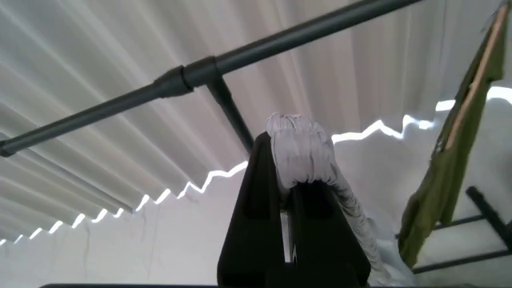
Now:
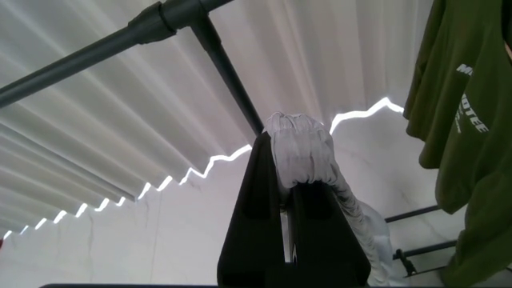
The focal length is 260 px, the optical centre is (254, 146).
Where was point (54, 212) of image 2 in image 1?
[51, 222]
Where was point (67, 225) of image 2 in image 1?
[63, 235]
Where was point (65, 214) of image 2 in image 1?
[61, 224]
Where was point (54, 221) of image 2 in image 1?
[50, 231]
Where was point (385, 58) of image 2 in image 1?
[378, 85]
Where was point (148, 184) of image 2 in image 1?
[146, 196]
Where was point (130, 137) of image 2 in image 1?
[131, 151]
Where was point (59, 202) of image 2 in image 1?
[57, 212]
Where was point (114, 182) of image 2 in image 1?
[113, 194]
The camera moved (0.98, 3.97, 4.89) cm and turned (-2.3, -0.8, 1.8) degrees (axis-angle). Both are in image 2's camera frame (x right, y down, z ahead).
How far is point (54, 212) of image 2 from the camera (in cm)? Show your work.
In image 1: (51, 222)
Lens distortion: small
With the camera's turn undone = (51, 222) rotated by (2.3, 0.8, -1.8) degrees = (61, 216)
Parallax in x = 61 − 54 = 7 px, too small to triangulate
Depth by eye ≈ 179.1 cm
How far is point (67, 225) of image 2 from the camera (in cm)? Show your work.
In image 1: (63, 235)
Lens distortion: small
With the camera's turn undone = (63, 235) rotated by (2.3, 0.8, -1.8) degrees = (74, 228)
Parallax in x = 74 − 67 = 7 px, too small to triangulate
Depth by eye ≈ 179.7 cm
